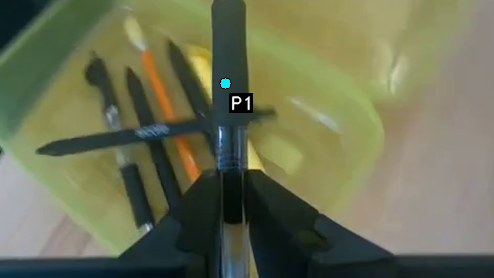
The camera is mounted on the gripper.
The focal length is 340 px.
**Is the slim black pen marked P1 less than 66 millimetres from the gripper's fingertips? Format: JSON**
{"estimate": true}

